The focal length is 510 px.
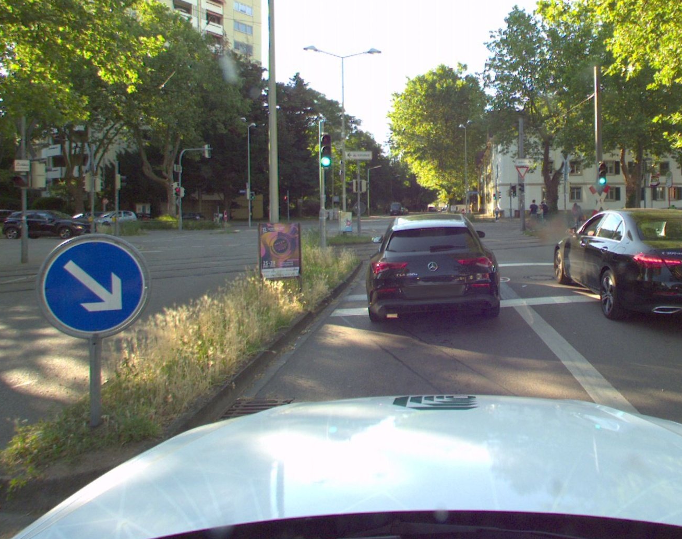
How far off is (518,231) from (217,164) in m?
36.8

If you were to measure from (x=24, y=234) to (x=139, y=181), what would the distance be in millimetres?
27342

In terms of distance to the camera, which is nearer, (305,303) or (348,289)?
(305,303)

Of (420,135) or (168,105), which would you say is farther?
(420,135)

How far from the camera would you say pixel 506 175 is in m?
55.0

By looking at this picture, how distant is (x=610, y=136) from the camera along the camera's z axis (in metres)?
32.2

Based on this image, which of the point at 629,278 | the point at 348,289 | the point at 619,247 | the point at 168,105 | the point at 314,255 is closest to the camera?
the point at 629,278

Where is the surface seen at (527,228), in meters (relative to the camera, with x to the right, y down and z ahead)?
(11.84, -2.45, 30.31)

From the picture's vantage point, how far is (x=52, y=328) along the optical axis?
7985 mm

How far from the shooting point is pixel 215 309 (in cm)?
607

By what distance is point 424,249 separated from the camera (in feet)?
20.0

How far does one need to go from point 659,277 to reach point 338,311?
4.51 m

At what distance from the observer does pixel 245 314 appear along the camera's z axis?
19.3 feet

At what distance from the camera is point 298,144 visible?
2450 inches

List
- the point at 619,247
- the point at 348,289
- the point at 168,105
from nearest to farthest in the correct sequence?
the point at 619,247 < the point at 348,289 < the point at 168,105

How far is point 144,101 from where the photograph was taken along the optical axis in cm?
4033

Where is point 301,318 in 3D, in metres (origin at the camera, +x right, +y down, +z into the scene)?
(-0.46, 0.61, 6.99)

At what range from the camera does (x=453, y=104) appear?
58.0 meters

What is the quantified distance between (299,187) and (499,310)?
57407 millimetres

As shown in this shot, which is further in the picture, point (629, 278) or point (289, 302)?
point (289, 302)

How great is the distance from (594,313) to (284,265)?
478 cm

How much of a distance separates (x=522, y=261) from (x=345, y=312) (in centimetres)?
711

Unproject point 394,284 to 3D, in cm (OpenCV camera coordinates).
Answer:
(68, 17, 608)
